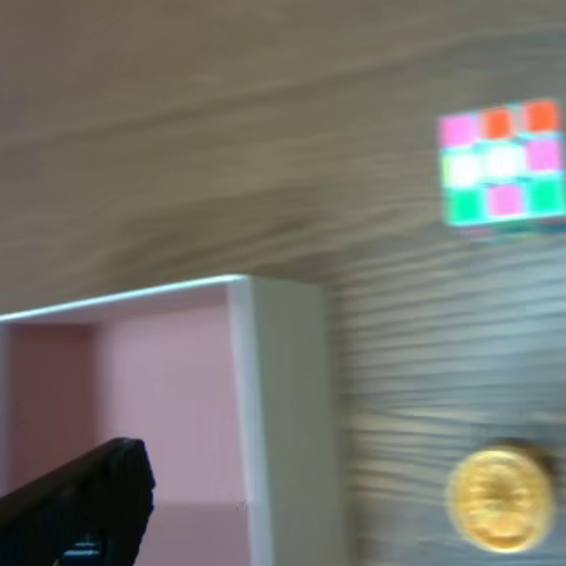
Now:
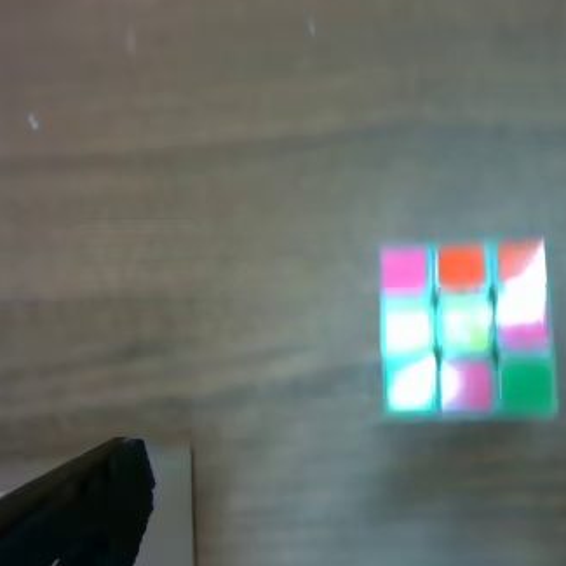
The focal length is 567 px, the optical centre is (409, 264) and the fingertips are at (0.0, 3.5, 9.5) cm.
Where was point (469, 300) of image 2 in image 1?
[504, 145]
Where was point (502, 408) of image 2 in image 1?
[530, 214]
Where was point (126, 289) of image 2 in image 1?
[276, 186]
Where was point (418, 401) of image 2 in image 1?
[472, 216]
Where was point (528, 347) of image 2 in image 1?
[545, 171]
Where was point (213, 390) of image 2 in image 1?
[340, 247]
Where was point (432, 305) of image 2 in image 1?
[479, 152]
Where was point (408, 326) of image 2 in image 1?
[462, 169]
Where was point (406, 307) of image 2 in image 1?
[461, 155]
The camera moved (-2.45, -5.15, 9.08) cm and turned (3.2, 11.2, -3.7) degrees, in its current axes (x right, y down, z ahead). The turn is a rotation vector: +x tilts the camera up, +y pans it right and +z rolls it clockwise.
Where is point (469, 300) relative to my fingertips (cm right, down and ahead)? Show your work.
Match in image 1: (504, 145)
Lens distortion: small
With the camera's turn undone = (504, 145) rotated by (-3.2, -11.2, 3.7) degrees = (398, 182)
Disparity in y = 182 - 300 = -118 px
Pixels from centre = 182 - 264 = -82 px
Depth = (focal length * move down - pixels from centre * move ahead) / disparity = (567 * (-5.15) - (-82) * 9.08) / (-118) = (-2920.05 - (-744.56)) / (-118) = -2175.49 / (-118) = 18.4 cm
Right of the camera = (x - centre x) * depth / focal length = (469 - 409) * 18.4 / 567 = 1.9 cm
Down from the camera = (y - centre y) * depth / focal length = (300 - 264) * 18.4 / 567 = 1.2 cm
Offset = (right, down, depth) - fingertips = (1.9, 1.2, 18.4) - (0.0, 3.5, 9.5) = (1.9, -2.3, 8.9) cm
Would the fingertips close on that exact spot? no
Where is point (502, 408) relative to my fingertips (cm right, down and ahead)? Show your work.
Match in image 1: (530, 214)
Lens distortion: small
With the camera's turn undone = (530, 214) rotated by (-3.2, -11.2, 3.7) degrees = (419, 251)
Disparity in y = 251 - 408 = -157 px
Pixels from centre = 251 - 264 = -13 px
Depth = (focal length * move down - pixels from centre * move ahead) / disparity = (567 * (-5.15) - (-13) * 9.08) / (-157) = (-2920.05 - (-118.04)) / (-157) = -2802.01 / (-157) = 17.8 cm
Right of the camera = (x - centre x) * depth / focal length = (502 - 409) * 17.8 / 567 = 2.9 cm
Down from the camera = (y - centre y) * depth / focal length = (408 - 264) * 17.8 / 567 = 4.5 cm
Offset = (right, down, depth) - fingertips = (2.9, 4.5, 17.8) - (0.0, 3.5, 9.5) = (2.9, 1.0, 8.3) cm
Would the fingertips close on that exact spot? no
